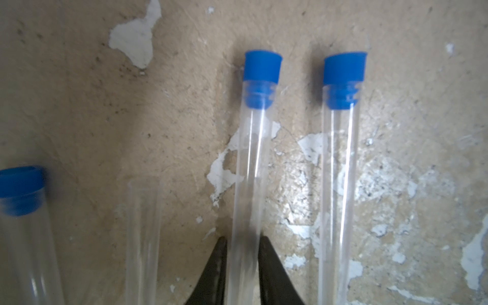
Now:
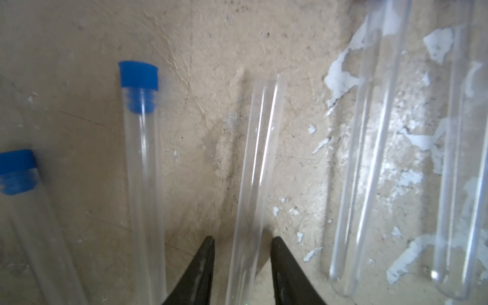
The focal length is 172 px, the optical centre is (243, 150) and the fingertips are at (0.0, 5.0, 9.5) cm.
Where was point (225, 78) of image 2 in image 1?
[111, 173]
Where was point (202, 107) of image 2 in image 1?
[92, 198]
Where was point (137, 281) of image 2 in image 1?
out of view
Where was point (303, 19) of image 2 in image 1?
[182, 122]
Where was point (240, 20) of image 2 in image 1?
[120, 121]
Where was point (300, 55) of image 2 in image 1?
[182, 154]
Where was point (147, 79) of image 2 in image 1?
[30, 184]
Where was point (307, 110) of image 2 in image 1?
[193, 203]
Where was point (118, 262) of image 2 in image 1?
out of view
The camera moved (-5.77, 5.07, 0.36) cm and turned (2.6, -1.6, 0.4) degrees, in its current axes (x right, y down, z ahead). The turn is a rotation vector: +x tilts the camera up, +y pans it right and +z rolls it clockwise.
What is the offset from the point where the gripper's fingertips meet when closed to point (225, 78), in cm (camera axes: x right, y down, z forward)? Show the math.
In image 1: (111, 173)
Lens distortion: small
With the camera's turn undone = (111, 173) rotated by (-2.6, 1.6, -0.4) degrees = (118, 181)
Parallax in x = 118 - 225 = -107 px
Pixels from centre = 118 - 243 = -125 px
Depth = (focal length × move right - pixels from centre × move ahead) / parallax = (172 × (-5.77) - (-125) × 0.36) / (-107) = (-992.44 - (-45)) / (-107) = -947.44 / (-107) = 8.9 cm
Right of the camera ≈ -0.9 cm
Down from the camera ≈ -3.5 cm
Offset = (right, down, depth) - fingertips = (-0.9, -3.5, 8.9) - (0.0, 5.0, 9.5) = (-0.9, -8.5, -0.6) cm
Between the fingers? no
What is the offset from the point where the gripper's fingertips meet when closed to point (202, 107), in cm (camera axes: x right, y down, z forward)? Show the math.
In image 1: (92, 198)
Lens distortion: small
With the camera's turn undone = (92, 198) rotated by (-2.6, 1.6, -0.4) degrees = (99, 206)
Parallax in x = 99 - 202 = -103 px
Pixels from centre = 99 - 243 = -144 px
Depth = (focal length × move right - pixels from centre × move ahead) / parallax = (172 × (-5.77) - (-144) × 0.36) / (-103) = (-992.44 - (-51.84)) / (-103) = -940.6 / (-103) = 9.1 cm
Right of the camera ≈ -2.2 cm
Down from the camera ≈ -2.1 cm
Offset = (right, down, depth) - fingertips = (-2.2, -2.1, 9.1) - (0.0, 5.0, 9.5) = (-2.2, -7.1, -0.4) cm
Between the fingers? no
